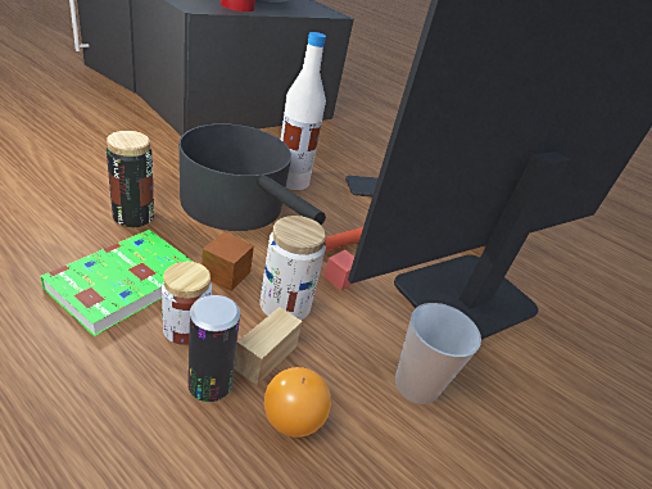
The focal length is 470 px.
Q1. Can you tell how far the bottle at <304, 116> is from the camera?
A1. 89.9 cm or so.

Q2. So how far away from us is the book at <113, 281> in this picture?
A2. The depth is 65.1 cm.

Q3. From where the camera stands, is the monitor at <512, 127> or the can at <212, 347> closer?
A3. The closer one is the can.

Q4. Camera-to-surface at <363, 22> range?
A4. Estimated at 251.9 cm.

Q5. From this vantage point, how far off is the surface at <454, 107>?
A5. It's roughly 49.8 cm from the lens.

